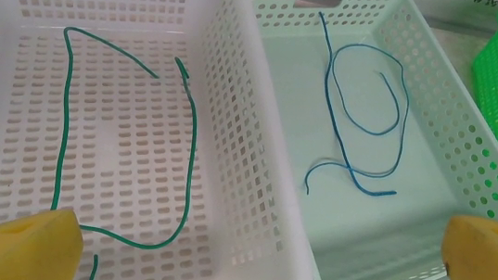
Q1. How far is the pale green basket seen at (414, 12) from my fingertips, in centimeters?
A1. 44.4 cm.

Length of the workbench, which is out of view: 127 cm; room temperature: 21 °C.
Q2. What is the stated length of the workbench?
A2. The stated length of the workbench is 127 cm.

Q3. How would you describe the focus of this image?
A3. The image is somewhat soft, with limited fine detail.

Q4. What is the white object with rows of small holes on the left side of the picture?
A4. A perforated plastic basket

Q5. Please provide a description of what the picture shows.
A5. The picture shows a white perforated basket containing a green cord beside a pale green basket containing blue cords, with yellowish gripper tips visible at the lower edges.

